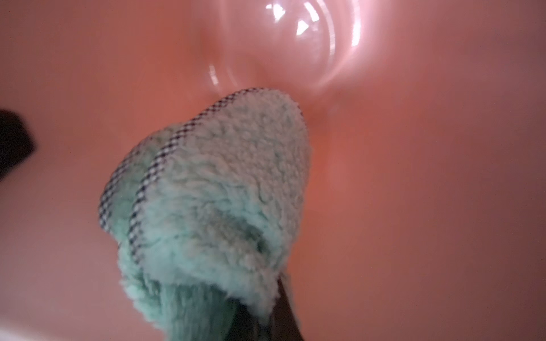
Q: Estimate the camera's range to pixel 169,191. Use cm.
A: It's 6.7 cm away.
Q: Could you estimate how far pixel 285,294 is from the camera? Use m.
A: Around 0.070 m.
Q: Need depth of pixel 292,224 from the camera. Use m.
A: 0.079 m from the camera.
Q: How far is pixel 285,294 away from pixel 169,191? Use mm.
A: I get 54 mm.
